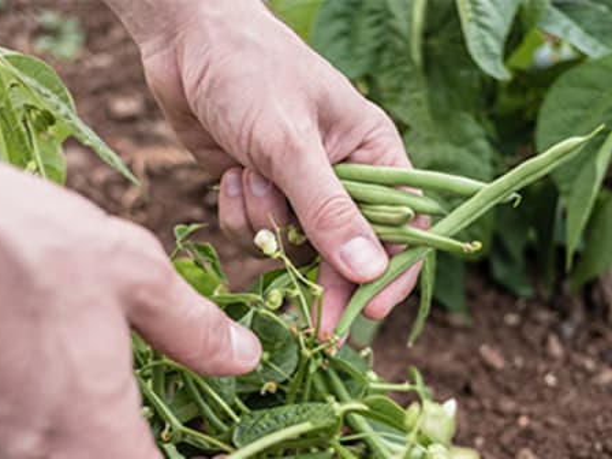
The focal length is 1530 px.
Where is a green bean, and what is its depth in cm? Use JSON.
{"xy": [463, 219], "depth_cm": 57.3}
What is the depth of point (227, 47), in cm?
61.5
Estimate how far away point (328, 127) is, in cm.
61.7
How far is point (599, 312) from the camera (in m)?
0.848
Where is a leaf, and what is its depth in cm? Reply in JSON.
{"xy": [590, 109], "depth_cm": 70.7}
